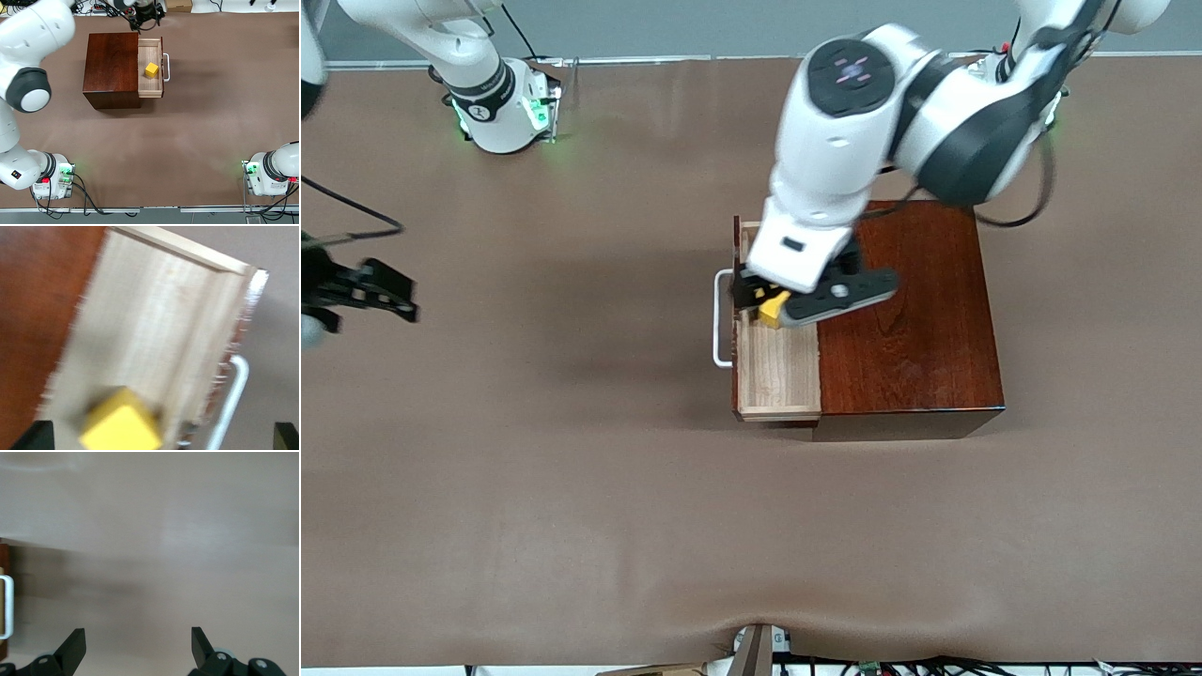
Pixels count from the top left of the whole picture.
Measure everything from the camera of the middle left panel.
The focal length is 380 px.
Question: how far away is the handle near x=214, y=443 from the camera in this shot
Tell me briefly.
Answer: Somewhere near 36.7 cm.

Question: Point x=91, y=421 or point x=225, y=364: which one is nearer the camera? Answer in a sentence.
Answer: It looks like point x=225, y=364 is nearer.

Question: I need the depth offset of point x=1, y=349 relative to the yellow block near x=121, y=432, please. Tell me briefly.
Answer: -6.8 cm.

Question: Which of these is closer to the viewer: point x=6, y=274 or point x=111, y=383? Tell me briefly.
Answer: Point x=6, y=274, it seems.

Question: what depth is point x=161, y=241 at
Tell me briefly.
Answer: About 32.4 cm from the camera.

